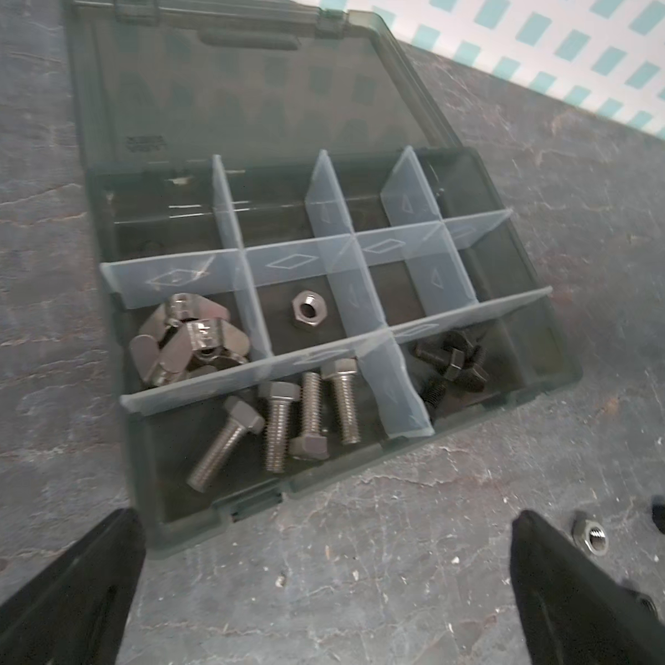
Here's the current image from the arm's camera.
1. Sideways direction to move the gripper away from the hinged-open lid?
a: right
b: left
a
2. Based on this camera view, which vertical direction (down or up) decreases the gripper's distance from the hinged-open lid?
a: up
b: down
a
